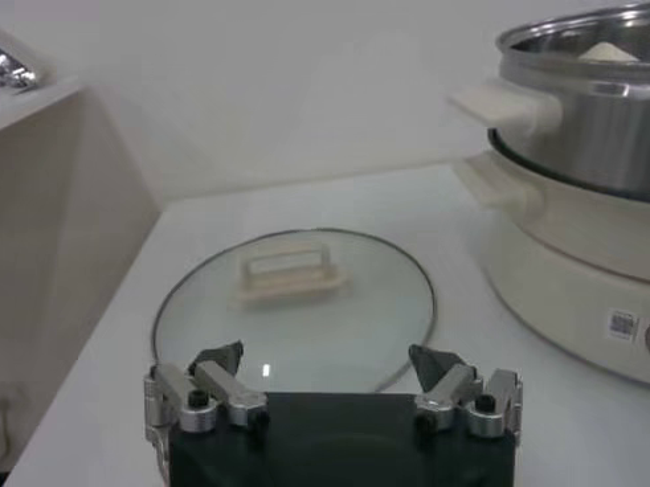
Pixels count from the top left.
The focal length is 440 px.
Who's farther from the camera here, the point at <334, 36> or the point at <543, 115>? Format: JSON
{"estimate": "point at <334, 36>"}

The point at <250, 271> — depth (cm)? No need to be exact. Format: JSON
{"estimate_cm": 43}

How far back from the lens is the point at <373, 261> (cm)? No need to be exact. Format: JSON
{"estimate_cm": 49}

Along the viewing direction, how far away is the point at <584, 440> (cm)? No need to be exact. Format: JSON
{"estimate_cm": 29}

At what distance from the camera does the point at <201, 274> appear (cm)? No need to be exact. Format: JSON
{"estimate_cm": 50}

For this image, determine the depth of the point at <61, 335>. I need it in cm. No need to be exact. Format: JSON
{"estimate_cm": 83}

